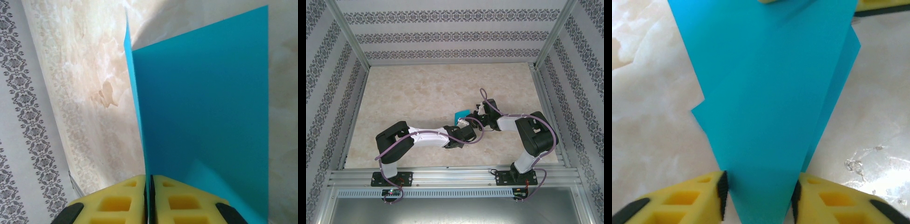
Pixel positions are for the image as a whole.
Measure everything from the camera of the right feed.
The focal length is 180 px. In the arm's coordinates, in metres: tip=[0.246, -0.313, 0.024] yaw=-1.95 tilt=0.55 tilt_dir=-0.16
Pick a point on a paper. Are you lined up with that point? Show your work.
Paper: pixel (765, 93)
Going straight down, the gripper lands at: (760, 179)
Error right in the image: about 0.003 m
Error up in the image: about 0.044 m
Image right, in the arm's axes = (cos(yaw), sin(yaw)) = (cos(-1.95), sin(-1.95)) = (-0.370, -0.929)
Image up, in the arm's axes = (-sin(yaw), cos(yaw)) = (0.929, -0.370)
Move = error right * image right + error up * image up = 0.003 * (-0.370, -0.929) + 0.044 * (0.929, -0.370) = (0.040, -0.019) m
Target = tip + move = (0.246, -0.313) + (0.040, -0.019) = (0.286, -0.332) m
Distance to move = sqrt(0.040^2 + (-0.019)^2) = 0.044 m
Lined up (within 0.02 m)? 0.044 >= 0.02, so no
